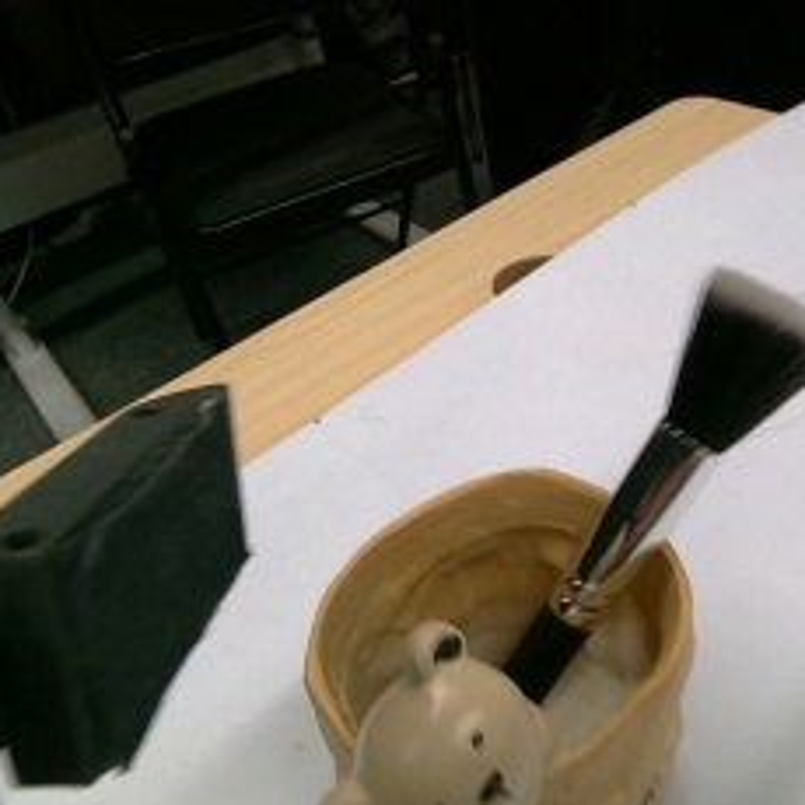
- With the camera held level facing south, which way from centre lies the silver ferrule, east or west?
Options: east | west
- west
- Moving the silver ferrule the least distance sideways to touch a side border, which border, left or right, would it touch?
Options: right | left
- right
